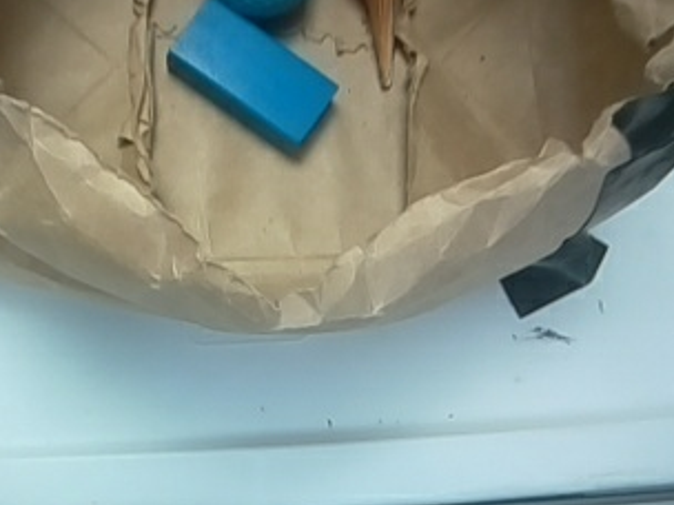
Compute the depth of the white tray at pixel [262, 426] in camera coordinates. Use cm.
Answer:
The white tray at pixel [262, 426] has a depth from the camera of 27.6 cm.
How far away from the viewer does the spot at [12, 302] sit (cm)?
Answer:
Relative to the camera, the spot at [12, 302] sits at a depth of 26.5 cm.
The spot at [672, 204] and the spot at [116, 499]: which is further from the camera?
Answer:
From the camera's viewpoint, the farther of the spot at [672, 204] and the spot at [116, 499] is the spot at [672, 204].
Where along the depth axis is the spot at [360, 5], counting from the camera (cm)?
Answer:
Seen from the camera, the spot at [360, 5] lies at a depth of 31.0 cm.
Quick one: depth of the spot at [564, 78] (cm)?
Answer:
The z-distance from the camera to the spot at [564, 78] is 30.2 cm.
i need the depth for the spot at [411, 437]
Use cm.
Answer:
The spot at [411, 437] sits 28.7 cm from the camera.
Is it more than 10 cm from the camera to the spot at [287, 58]?
Answer:
yes
